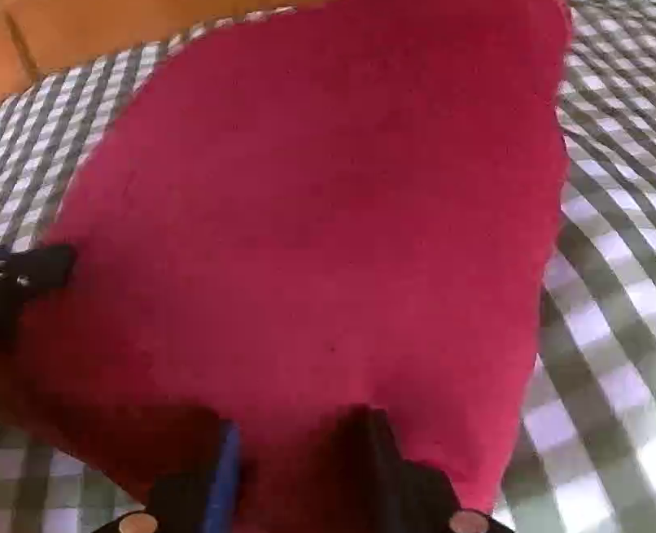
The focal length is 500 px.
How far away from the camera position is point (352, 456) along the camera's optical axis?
11.0 centimetres

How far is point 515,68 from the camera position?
0.172 m

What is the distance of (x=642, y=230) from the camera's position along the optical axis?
202 millimetres

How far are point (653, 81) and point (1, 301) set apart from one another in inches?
17.99

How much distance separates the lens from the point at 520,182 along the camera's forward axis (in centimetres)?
14.1

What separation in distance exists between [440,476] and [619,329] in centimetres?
11.2

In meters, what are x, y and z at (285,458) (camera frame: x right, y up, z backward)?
(-0.010, -0.046, -0.114)

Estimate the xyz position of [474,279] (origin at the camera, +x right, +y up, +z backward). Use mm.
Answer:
(38, -3, -125)

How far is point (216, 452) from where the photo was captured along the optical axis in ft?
0.314

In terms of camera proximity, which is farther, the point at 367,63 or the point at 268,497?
the point at 367,63

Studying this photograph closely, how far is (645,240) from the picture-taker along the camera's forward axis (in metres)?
0.197

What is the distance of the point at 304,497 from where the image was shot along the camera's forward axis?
0.109 metres

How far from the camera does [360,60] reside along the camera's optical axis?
0.187 m

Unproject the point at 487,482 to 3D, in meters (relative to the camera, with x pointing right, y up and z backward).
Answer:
(0.039, -0.050, -0.106)

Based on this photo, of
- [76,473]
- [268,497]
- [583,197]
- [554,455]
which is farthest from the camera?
[583,197]

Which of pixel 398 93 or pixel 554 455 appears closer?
pixel 554 455

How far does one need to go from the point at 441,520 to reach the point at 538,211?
0.316 feet

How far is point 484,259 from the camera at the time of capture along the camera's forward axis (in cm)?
12.7

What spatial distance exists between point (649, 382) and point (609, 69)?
312 mm

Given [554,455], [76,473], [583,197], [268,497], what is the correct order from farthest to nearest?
1. [583,197]
2. [76,473]
3. [554,455]
4. [268,497]

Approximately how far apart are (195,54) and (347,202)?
155mm

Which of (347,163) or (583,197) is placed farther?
(583,197)

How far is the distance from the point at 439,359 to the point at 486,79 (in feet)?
0.356
